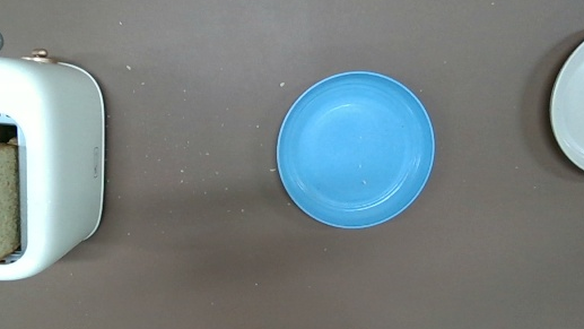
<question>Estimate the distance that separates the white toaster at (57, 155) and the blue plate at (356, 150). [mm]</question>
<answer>Approx. 356 mm</answer>
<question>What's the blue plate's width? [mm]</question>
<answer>Approx. 200 mm</answer>
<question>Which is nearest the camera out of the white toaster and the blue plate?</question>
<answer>The white toaster</answer>
